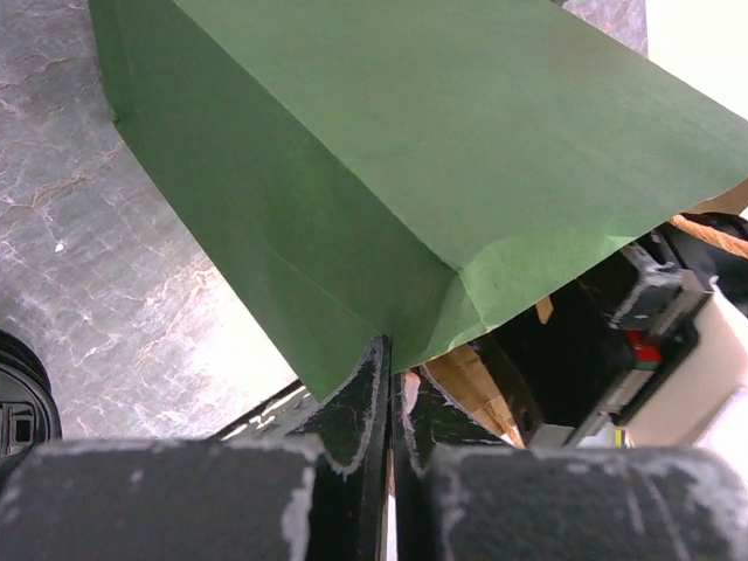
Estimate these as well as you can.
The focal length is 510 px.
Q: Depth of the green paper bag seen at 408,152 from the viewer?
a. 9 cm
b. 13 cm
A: b. 13 cm
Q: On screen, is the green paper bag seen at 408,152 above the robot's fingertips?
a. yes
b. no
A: a. yes
